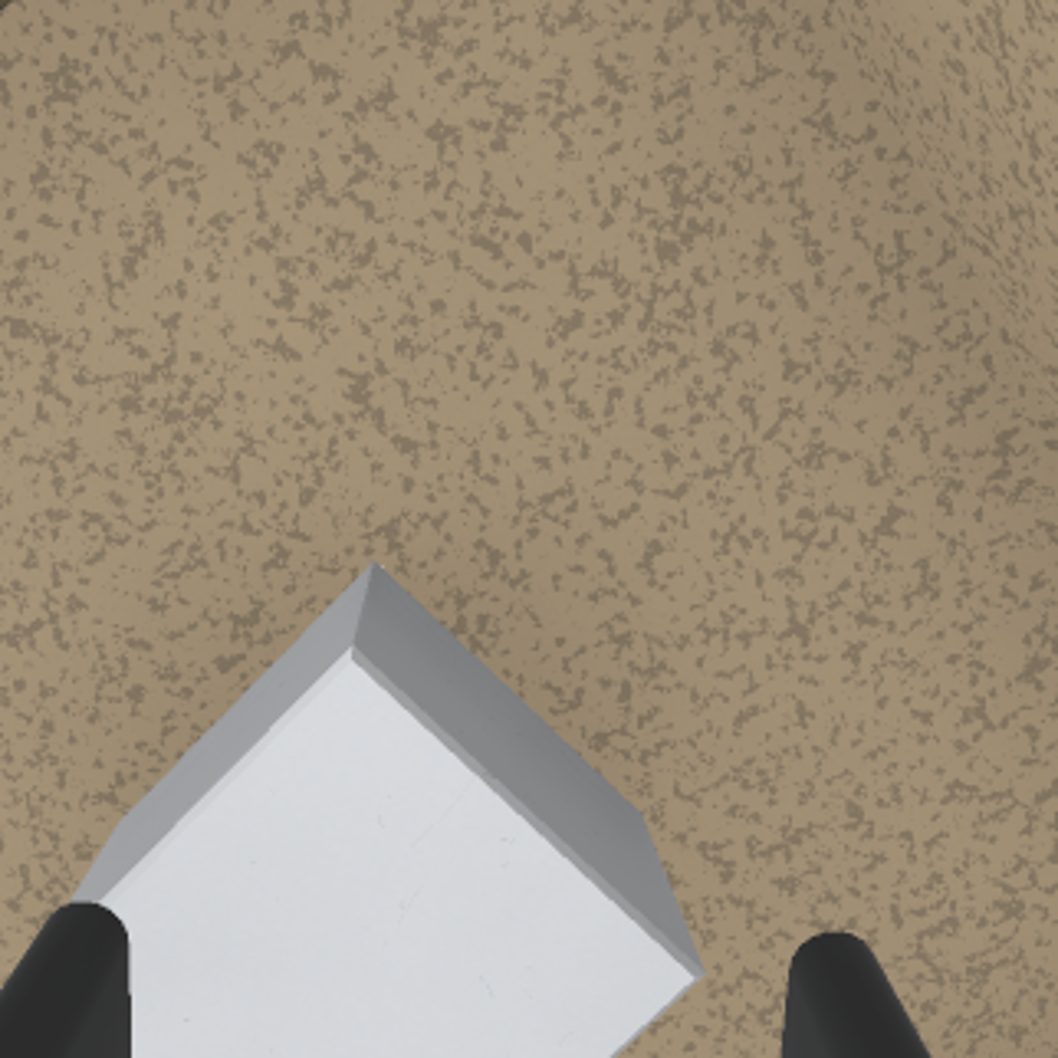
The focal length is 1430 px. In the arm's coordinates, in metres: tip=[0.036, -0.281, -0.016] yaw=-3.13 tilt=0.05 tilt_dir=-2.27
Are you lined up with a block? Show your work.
Block: pixel (382, 928)
Where the gripper would land: (455, 953)
Error right in the image ≈ -0.007 m
Error up in the image ≈ 0.003 m
Image right, in the arm's axes = (cos(yaw), sin(yaw)) = (cos(-3.13), sin(-3.13)) = (-1.000, -0.012)
Image up, in the arm's axes = (-sin(yaw), cos(yaw)) = (0.012, -1.000)
Move = error right × image right + error up × image up = -0.007 × (-1.000, -0.012) + 0.003 × (0.012, -1.000) = (0.007, -0.003) m
Target = tip + move = (0.036, -0.281) + (0.007, -0.003) = (0.043, -0.284) m
Distance to move = √(0.007² + (-0.003)²) = 0.008 m
Lined up (within 0.02 m)? 0.008 < 0.02, so yes
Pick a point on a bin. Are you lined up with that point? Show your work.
Bin: pixel (527, 330)
Where the gripper would land: (455, 953)
Error right in the image ≈ 0.008 m
Error up in the image ≈ 0.064 m
Image right, in the arm's axes = (cos(yaw), sin(yaw)) = (cos(-3.13), sin(-3.13)) = (-1.000, -0.012)
Image up, in the arm's axes = (-sin(yaw), cos(yaw)) = (0.012, -1.000)
Move = error right × image right + error up × image up = 0.008 × (-1.000, -0.012) + 0.064 × (0.012, -1.000) = (-0.007, -0.064) m
Target = tip + move = (0.036, -0.281) + (-0.007, -0.064) = (0.029, -0.345) m
Distance to move = √((-0.007)² + (-0.064)²) = 0.064 m
Lined up (within 0.02 m)? 0.064 ≥ 0.02, so no
